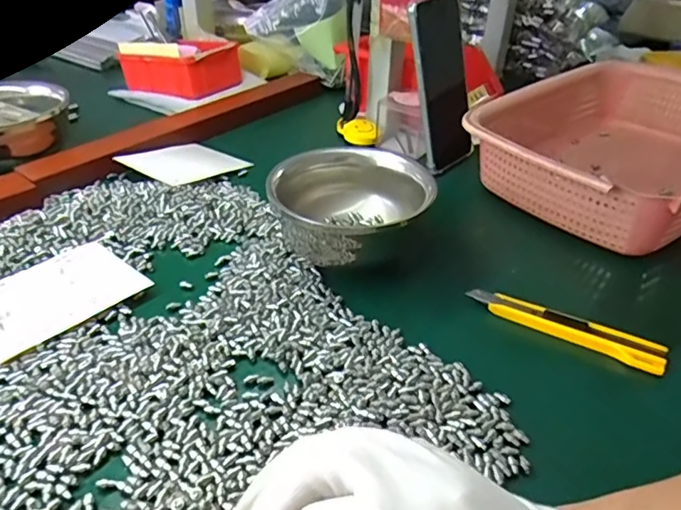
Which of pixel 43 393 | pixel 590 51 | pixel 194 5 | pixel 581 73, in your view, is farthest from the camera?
pixel 590 51

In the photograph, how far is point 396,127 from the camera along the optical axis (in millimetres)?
651

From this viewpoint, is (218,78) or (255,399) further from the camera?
(218,78)

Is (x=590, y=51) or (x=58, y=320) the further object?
(x=590, y=51)

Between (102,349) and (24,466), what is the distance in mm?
84

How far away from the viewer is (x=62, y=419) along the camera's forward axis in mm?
304

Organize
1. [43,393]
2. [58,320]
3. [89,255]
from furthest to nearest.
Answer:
1. [89,255]
2. [58,320]
3. [43,393]

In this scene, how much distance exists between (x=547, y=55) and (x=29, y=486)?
31.93 inches

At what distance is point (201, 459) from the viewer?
28.5 centimetres

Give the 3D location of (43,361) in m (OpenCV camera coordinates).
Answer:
(-0.187, 0.067, 0.338)

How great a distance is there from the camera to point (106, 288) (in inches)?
15.44

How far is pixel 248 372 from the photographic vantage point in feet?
1.107

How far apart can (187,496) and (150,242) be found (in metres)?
0.239

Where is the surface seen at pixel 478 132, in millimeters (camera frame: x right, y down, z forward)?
(123, -109, 478)

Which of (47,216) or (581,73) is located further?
(581,73)

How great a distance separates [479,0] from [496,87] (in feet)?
0.716

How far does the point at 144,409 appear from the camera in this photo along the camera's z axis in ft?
1.018

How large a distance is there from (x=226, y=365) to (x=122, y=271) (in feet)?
0.424

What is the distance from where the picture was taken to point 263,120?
0.788 metres

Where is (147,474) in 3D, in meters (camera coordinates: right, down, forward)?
(-0.100, 0.113, 0.277)

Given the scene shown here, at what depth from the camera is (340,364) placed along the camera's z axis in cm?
33.9

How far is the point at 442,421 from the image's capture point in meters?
0.307

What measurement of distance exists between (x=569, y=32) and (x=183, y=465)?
2.505 ft
